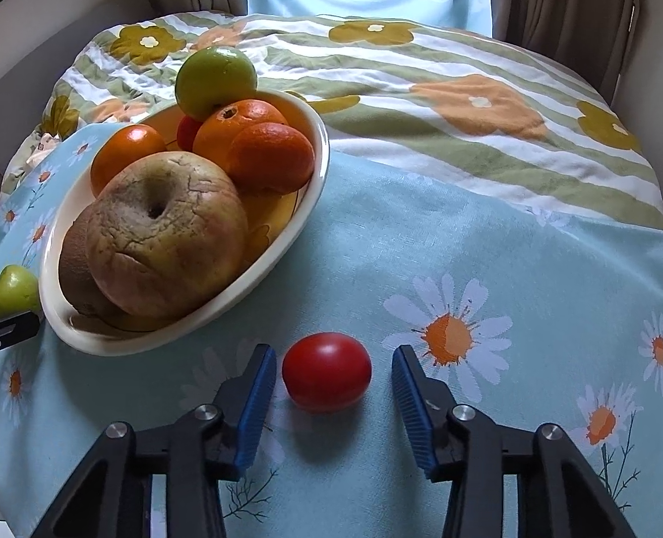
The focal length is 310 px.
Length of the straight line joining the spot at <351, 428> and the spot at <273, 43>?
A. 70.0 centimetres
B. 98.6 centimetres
B
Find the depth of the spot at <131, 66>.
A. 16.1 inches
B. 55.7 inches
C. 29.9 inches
C
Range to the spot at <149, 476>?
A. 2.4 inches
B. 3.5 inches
A
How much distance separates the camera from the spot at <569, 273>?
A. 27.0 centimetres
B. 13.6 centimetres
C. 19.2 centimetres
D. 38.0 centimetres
B
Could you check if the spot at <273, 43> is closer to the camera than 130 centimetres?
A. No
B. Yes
B
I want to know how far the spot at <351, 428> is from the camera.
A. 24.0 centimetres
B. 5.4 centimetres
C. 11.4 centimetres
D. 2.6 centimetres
C
